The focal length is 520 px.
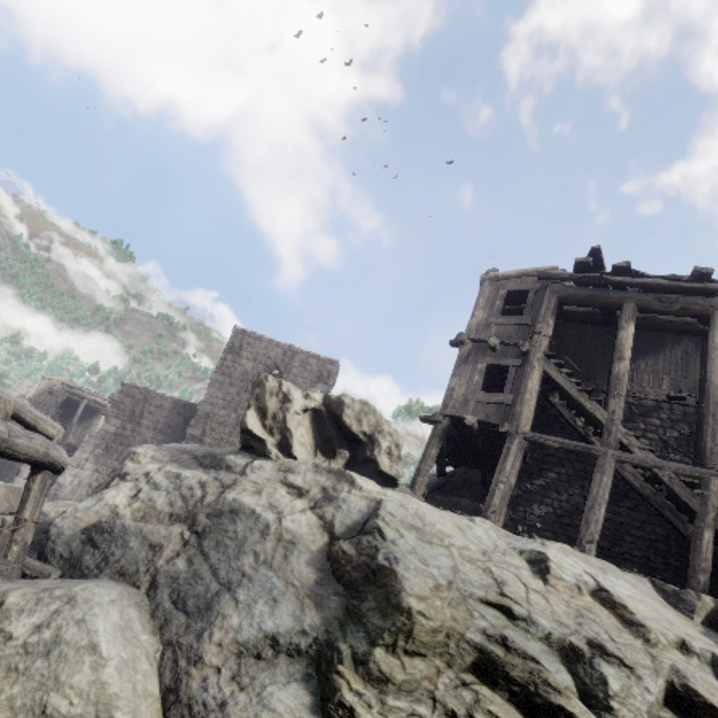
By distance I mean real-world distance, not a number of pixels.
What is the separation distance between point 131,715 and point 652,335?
56.9ft

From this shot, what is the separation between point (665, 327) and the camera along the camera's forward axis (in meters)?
17.0

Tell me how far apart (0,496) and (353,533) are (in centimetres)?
1606

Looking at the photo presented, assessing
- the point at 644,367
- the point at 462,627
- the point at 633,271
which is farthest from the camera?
the point at 644,367

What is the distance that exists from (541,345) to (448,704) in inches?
436

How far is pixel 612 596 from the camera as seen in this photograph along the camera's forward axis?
8641 mm

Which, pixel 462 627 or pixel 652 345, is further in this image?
pixel 652 345

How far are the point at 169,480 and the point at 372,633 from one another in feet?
22.2

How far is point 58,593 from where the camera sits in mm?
7477

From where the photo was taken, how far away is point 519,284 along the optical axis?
1722 centimetres

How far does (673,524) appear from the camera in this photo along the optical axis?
14011mm

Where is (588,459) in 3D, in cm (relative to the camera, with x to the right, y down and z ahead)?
(701, 315, 1573)

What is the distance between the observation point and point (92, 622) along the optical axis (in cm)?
710

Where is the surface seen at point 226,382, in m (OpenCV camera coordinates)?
(-6.98, 1.34, 26.81)

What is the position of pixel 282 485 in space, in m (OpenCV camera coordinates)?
(-1.59, 2.65, 10.44)

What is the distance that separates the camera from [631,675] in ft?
24.0

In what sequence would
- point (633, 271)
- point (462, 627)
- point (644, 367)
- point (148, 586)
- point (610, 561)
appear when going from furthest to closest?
point (644, 367) → point (633, 271) → point (610, 561) → point (148, 586) → point (462, 627)

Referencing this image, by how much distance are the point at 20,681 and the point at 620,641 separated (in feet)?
28.1

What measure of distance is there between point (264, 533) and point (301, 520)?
2.35 feet

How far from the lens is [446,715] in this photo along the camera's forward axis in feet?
22.4

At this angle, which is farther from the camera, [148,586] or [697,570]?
[697,570]

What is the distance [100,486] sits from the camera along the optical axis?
13.1 metres

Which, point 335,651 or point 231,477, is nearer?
point 335,651
